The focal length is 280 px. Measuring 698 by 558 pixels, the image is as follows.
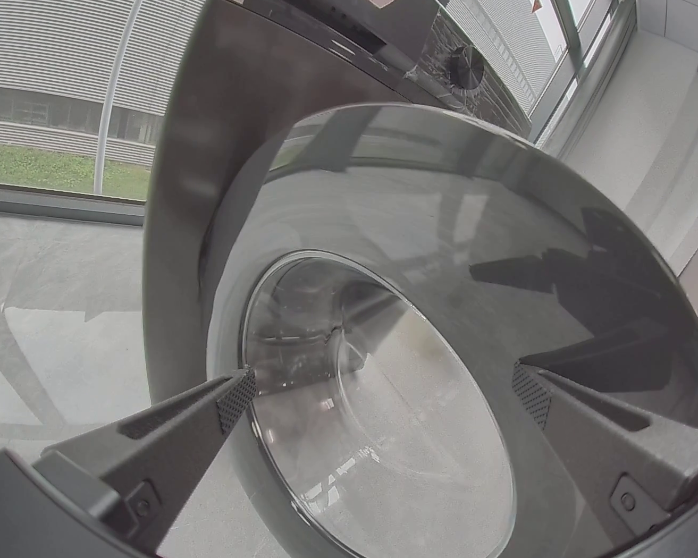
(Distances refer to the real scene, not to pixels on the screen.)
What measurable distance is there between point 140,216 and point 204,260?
2.740ft

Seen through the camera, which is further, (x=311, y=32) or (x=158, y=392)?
(x=158, y=392)

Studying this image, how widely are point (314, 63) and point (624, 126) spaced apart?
2.902m

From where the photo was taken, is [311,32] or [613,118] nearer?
[311,32]

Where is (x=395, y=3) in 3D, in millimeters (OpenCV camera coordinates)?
(40, -266, 184)

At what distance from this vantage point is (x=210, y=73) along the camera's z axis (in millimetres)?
181

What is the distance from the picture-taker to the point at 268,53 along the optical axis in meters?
0.187

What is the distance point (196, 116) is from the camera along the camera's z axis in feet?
0.665

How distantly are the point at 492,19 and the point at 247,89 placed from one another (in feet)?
5.102

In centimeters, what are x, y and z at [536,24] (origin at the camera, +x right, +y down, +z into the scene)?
(114.5, -153.7, 99.5)

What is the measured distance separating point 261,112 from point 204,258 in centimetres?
17.7

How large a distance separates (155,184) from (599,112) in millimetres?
3043

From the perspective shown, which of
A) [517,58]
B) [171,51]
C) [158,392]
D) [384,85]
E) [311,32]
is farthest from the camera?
[517,58]

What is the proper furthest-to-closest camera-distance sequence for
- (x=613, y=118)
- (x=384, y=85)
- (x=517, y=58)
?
(x=613, y=118)
(x=517, y=58)
(x=384, y=85)

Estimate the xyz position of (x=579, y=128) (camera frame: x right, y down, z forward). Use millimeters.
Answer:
(1945, -1202, 1610)

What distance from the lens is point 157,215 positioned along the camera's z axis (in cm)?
25.1

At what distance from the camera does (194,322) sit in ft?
1.248

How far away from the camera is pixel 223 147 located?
236 mm

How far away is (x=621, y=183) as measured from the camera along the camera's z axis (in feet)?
5.222

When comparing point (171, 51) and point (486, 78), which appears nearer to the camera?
point (486, 78)

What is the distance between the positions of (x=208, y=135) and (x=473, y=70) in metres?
0.328

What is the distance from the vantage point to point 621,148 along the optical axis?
4.953ft

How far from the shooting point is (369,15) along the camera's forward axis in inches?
7.20
